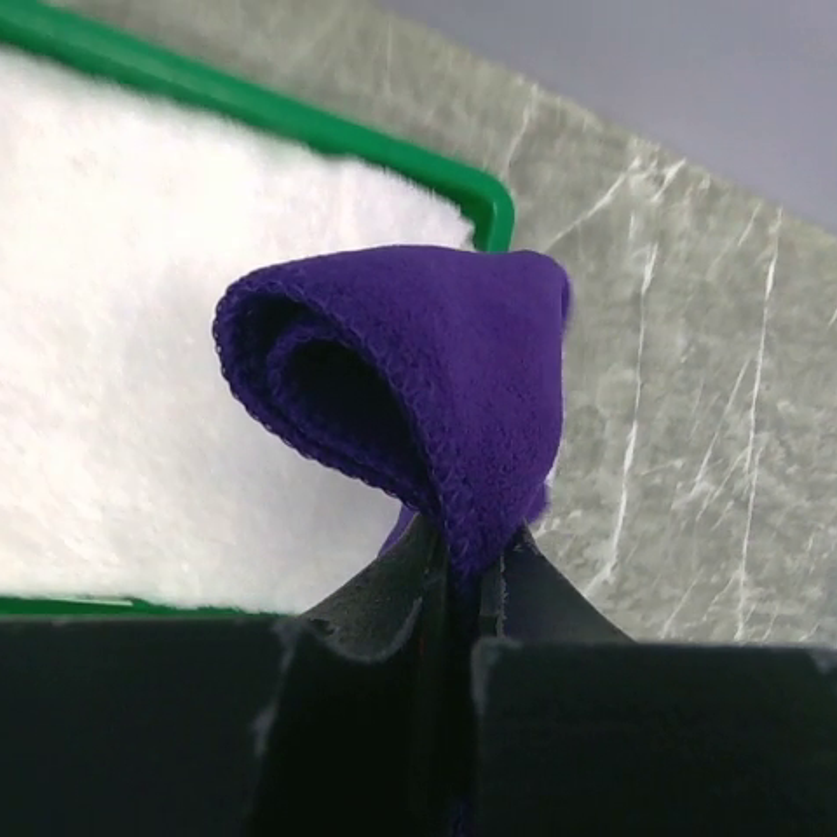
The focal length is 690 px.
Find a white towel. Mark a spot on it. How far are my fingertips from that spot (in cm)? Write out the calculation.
Where the fingertips would meet: at (481, 504), depth ≈ 14.9 cm
White towel: at (114, 475), depth ≈ 26.5 cm
Ahead = object depth - fingertip depth = 26.5 - 14.9 = 11.6 cm
Right of the fingertips ≈ -14.8 cm
Down from the fingertips ≈ 0.3 cm
Distance = √(ahead² + right² + down²) = √(11.6² + (-14.8)² + 0.3²) = 18.8 cm
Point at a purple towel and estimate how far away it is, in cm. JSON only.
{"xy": [400, 365], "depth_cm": 11.3}
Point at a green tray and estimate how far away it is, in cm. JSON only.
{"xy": [70, 39], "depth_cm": 23.7}
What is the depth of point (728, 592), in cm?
47.5
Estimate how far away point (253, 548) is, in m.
0.29
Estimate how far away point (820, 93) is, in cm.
33.0
